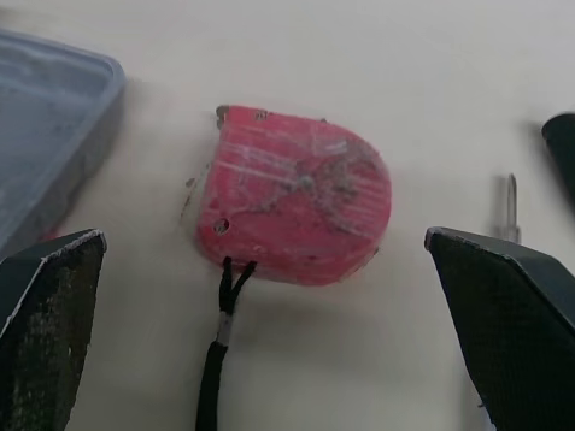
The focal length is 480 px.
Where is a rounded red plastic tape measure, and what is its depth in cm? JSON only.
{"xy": [298, 199], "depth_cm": 14.6}
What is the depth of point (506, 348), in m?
0.072
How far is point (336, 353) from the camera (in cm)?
12.7
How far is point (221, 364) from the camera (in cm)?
12.5
